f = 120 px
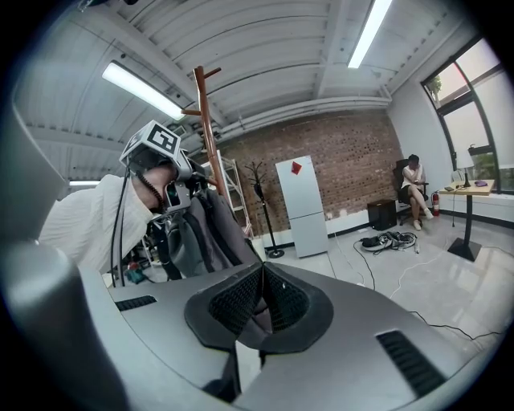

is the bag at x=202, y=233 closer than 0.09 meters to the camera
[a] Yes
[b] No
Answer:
[b] No
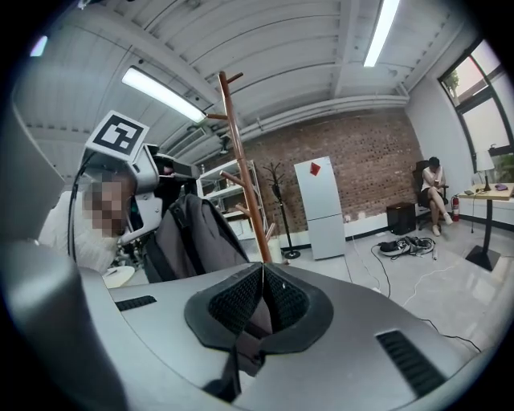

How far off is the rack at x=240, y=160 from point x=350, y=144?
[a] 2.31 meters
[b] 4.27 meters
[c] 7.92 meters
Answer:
[a] 2.31 meters
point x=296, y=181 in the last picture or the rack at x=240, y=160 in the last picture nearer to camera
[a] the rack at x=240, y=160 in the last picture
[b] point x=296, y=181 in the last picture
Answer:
[a] the rack at x=240, y=160 in the last picture
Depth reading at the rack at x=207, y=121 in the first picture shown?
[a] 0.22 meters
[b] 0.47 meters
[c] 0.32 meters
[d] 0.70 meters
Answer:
[c] 0.32 meters
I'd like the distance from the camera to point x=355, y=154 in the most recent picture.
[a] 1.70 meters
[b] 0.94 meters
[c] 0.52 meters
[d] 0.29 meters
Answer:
[a] 1.70 meters
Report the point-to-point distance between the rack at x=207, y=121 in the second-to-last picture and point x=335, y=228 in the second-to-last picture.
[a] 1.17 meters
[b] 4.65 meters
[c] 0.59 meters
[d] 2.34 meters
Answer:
[d] 2.34 meters
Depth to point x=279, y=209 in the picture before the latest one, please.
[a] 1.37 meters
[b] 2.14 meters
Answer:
[b] 2.14 meters
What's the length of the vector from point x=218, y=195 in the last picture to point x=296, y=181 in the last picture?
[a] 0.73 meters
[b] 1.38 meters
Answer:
[b] 1.38 meters
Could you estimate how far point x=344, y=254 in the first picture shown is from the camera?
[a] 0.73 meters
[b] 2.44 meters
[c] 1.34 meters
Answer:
[c] 1.34 meters
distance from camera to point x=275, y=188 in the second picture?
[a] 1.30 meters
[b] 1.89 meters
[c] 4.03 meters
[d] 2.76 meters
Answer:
[b] 1.89 meters
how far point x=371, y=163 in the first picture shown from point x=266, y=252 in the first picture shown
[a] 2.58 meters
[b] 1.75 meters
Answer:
[a] 2.58 meters
